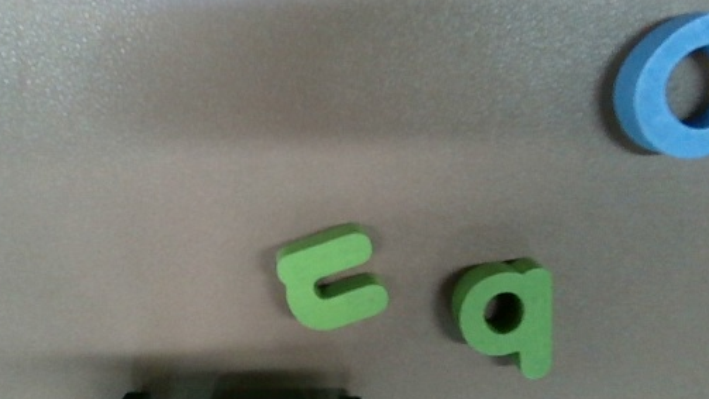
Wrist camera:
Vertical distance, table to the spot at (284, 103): 0 mm
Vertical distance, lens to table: 134 mm
